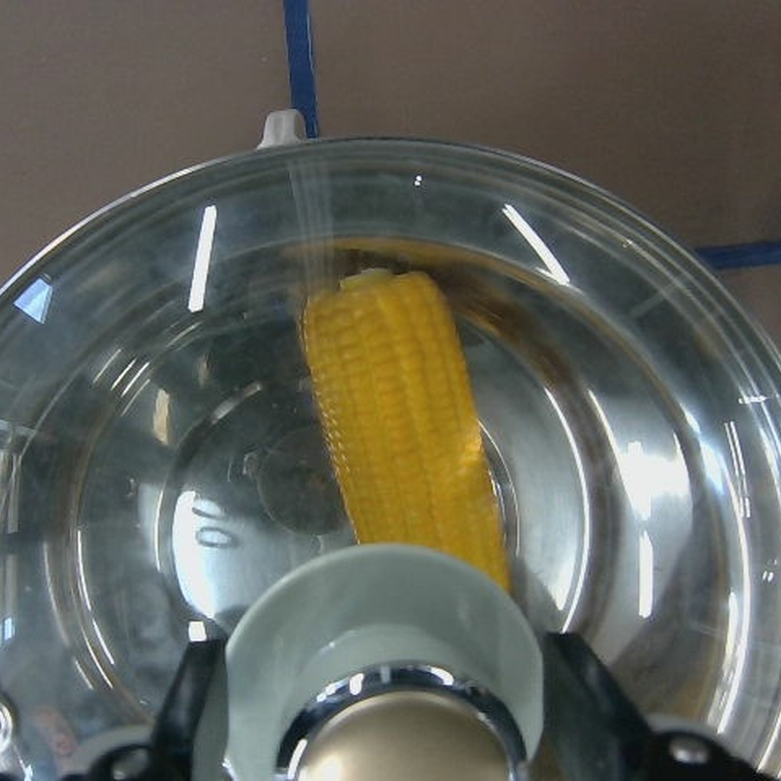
**Question:** Determine the displacement, expressed in the gripper frame, that brings the fingertips to the pot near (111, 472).
**Answer:** Head 81 millimeters to the left, 25 millimeters up and 85 millimeters forward.

**Question:** How much further along its pointing direction must the tool tip go to reach the level of the corn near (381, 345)?
**Answer:** 66 millimeters forward.

**Question:** Report the corn's offset above or below the gripper's aim line in the gripper frame.
**Answer:** Jog 66 millimeters up.

